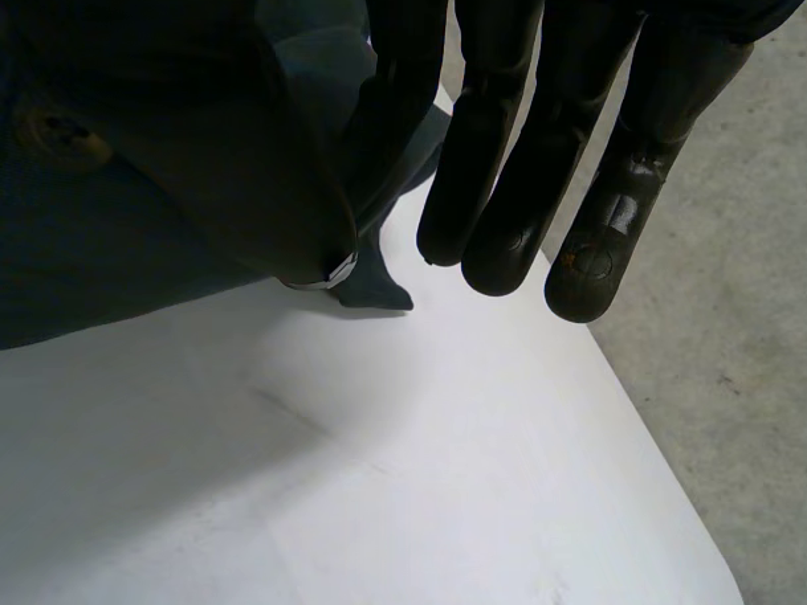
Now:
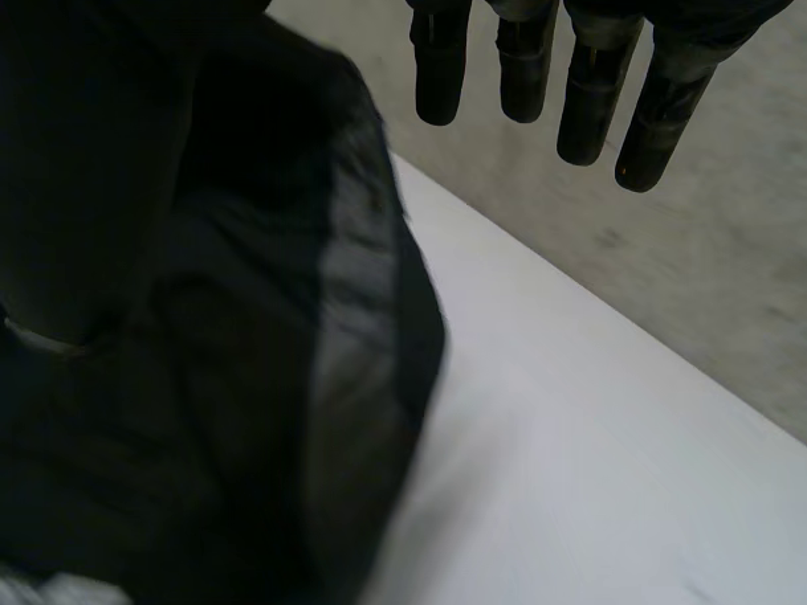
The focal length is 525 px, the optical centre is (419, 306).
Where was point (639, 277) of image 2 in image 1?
[618, 296]
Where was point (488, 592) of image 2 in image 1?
[369, 548]
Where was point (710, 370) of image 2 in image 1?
[643, 409]
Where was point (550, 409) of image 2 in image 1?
[493, 387]
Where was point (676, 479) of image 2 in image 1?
[581, 499]
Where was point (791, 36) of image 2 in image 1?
out of view
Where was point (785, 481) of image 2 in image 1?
[669, 534]
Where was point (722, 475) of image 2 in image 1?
[621, 510]
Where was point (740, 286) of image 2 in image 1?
[706, 343]
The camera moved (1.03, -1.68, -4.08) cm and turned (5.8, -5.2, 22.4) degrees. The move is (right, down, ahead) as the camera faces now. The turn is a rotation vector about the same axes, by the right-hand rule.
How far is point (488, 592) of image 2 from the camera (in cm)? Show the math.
In image 1: (369, 548)
Lens distortion: small
Without the rotation = (369, 548) rotated by (-5.8, 5.2, -22.4) degrees = (526, 607)
Shift in x = 526 - 488 = 38 px
Pixels from centre = 526 - 419 = 107 px
Depth = (focal length * move right - pixels from centre * move ahead) / shift = (525 * 1.03 - 107 * (-4.08)) / 38 = (540.75 - (-436.56)) / 38 = 977.31 / 38 = 25.7 cm
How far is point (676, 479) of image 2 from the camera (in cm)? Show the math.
In image 1: (581, 499)
Lens distortion: small
Without the rotation = (581, 499) rotated by (-5.8, 5.2, -22.4) degrees = (719, 476)
Shift in x = 719 - 676 = 43 px
Pixels from centre = 719 - 419 = 300 px
Depth = (focal length * move right - pixels from centre * move ahead) / shift = (525 * 1.03 - 300 * (-4.08)) / 43 = (540.75 - (-1224)) / 43 = 1764.75 / 43 = 41.0 cm
